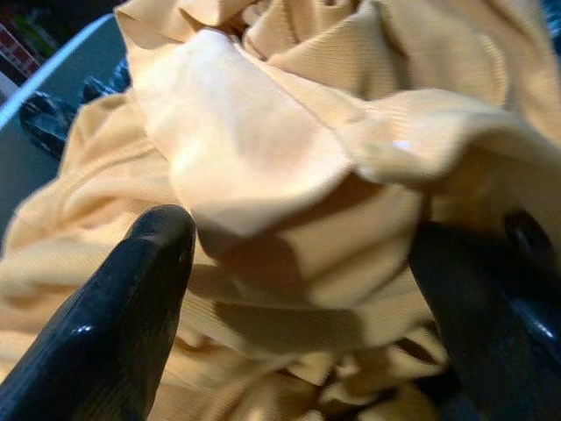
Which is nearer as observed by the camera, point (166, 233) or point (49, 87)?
point (166, 233)

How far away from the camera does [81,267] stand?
109 millimetres

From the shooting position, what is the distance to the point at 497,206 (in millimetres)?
85

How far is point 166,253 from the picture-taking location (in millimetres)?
76

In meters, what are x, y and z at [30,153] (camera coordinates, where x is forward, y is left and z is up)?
(0.269, 0.192, 0.045)

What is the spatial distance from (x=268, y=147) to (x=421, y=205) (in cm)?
4.3

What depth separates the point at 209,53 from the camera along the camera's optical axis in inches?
5.40

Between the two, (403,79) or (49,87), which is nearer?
(403,79)

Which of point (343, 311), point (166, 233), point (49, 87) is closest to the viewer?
point (166, 233)

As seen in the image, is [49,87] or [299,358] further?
[49,87]

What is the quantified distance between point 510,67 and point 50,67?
0.351m

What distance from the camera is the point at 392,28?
0.101 m

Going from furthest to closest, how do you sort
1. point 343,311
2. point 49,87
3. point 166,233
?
point 49,87 > point 343,311 > point 166,233

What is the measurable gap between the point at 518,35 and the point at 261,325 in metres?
0.114

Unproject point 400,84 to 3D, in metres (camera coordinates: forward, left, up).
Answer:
(0.101, -0.034, 0.037)

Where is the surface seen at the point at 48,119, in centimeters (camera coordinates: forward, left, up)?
(26.8, 17.8, 7.1)

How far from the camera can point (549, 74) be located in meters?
0.098

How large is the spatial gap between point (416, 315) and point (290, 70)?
0.275 ft

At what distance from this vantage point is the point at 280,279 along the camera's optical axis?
99mm

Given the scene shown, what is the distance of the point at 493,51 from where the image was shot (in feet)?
0.323

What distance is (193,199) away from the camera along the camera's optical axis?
110 mm

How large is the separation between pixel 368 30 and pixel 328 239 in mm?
60

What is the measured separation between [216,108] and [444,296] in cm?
8.8
